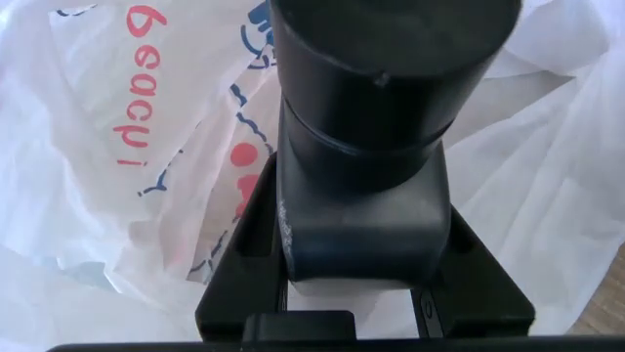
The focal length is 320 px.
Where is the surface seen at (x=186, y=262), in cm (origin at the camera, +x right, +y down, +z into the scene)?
(-6.6, 4.5, 16.7)

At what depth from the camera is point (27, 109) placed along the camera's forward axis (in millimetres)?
108

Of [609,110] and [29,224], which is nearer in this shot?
[29,224]

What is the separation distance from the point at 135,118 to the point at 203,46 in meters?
0.04

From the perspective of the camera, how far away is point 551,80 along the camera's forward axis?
0.728 feet

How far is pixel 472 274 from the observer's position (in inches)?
3.04

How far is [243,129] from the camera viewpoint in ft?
0.63

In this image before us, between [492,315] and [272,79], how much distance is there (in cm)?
16.0

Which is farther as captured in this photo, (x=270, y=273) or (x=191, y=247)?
(x=191, y=247)

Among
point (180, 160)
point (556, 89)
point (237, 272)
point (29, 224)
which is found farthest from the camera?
point (556, 89)

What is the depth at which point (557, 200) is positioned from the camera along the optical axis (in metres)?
0.17

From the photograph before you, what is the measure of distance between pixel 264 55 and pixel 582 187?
0.18 meters

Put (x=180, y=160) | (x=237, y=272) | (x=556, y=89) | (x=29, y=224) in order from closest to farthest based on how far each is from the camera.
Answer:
1. (x=237, y=272)
2. (x=29, y=224)
3. (x=180, y=160)
4. (x=556, y=89)

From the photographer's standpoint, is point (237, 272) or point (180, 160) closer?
point (237, 272)

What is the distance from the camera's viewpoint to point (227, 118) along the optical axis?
18.1 centimetres

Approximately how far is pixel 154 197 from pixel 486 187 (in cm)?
19.0

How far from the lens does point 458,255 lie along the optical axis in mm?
82

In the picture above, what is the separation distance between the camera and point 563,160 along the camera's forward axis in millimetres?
181

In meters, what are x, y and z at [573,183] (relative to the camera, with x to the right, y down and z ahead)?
(0.139, 0.004, 0.168)

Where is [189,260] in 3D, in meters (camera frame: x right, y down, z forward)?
(-0.064, 0.045, 0.168)

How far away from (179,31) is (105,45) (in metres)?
0.03

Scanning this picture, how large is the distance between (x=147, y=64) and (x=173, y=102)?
2.1 cm

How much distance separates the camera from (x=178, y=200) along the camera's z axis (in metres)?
0.17
